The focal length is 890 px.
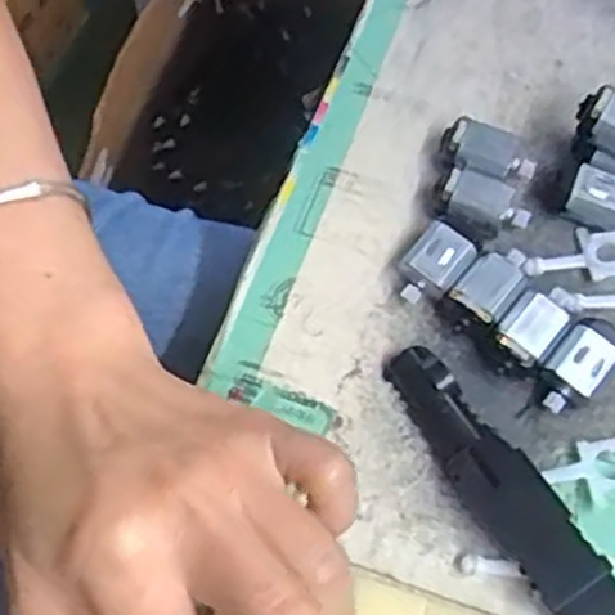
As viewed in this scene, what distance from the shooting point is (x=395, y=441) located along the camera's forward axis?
29.1 centimetres

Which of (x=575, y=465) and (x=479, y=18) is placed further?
(x=479, y=18)

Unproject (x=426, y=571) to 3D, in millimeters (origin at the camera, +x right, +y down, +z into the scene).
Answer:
(37, 82, 274)

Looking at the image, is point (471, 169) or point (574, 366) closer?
point (574, 366)

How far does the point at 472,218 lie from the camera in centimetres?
31.1

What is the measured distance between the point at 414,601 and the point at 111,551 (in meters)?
0.094

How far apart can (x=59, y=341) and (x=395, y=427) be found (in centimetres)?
11.0

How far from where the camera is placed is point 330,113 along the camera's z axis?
0.344 meters

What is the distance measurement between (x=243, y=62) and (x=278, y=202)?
0.527m

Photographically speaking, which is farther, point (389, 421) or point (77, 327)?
point (389, 421)

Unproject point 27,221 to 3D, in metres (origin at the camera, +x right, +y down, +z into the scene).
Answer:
(-0.083, -0.025, 0.270)

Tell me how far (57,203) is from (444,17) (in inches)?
6.78

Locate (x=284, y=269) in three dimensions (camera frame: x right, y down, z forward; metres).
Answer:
(-0.008, -0.013, 0.318)

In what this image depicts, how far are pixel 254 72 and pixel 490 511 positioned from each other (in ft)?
2.027

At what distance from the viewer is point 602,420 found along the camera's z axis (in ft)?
0.954

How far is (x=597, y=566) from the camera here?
0.844 ft

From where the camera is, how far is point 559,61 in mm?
351

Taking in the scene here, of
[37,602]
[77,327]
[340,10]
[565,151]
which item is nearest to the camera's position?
[37,602]

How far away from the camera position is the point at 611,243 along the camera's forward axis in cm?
31.3

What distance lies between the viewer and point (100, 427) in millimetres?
235

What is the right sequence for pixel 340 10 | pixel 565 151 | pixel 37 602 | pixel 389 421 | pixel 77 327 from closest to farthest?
pixel 37 602, pixel 77 327, pixel 389 421, pixel 565 151, pixel 340 10

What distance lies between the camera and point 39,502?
8.90 inches

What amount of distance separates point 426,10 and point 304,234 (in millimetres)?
108
